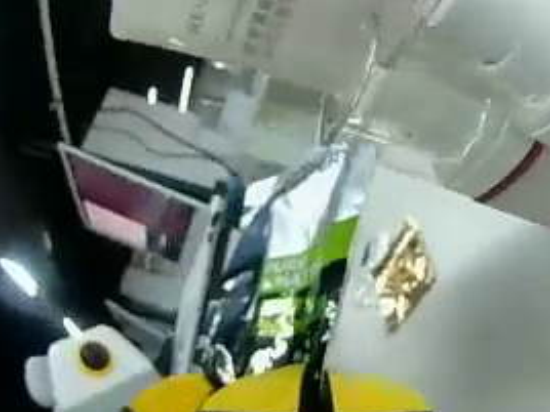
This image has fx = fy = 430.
Operator: depth of the spot at pixel <169, 44>
Give it in inches.
Robot: 4.8 inches
Operator: Need to know the nearer one: the spot at pixel <193, 126> or the spot at pixel <345, 324>.
Robot: the spot at pixel <345, 324>
Operator: Is it the case that the spot at pixel <419, 212> is closer to the camera than the spot at pixel <107, 208>? True or false?
Robot: true
Operator: Where along the depth axis is the spot at pixel <460, 136>, counting from the camera in inches?
Robot: 3.2 inches
Operator: Depth reading at the spot at pixel <388, 292> in inches?
Robot: 12.2 inches
